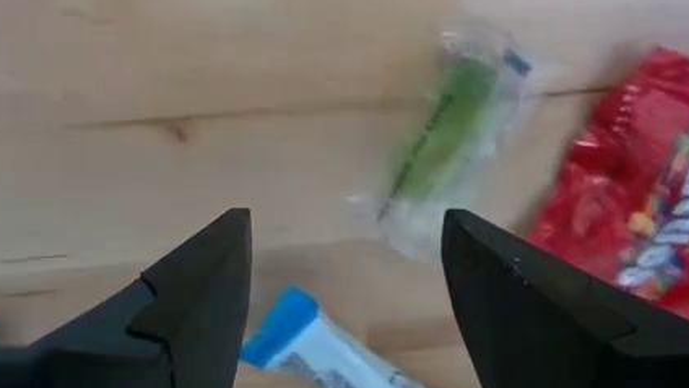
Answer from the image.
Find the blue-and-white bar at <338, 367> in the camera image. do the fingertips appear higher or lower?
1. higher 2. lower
1.
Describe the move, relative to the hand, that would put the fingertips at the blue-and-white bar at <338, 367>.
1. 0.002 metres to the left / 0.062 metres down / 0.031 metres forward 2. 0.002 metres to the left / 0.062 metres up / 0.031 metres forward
1.
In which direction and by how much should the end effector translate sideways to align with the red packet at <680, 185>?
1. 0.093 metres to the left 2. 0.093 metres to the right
2.
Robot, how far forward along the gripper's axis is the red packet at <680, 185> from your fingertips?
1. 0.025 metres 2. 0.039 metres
2.
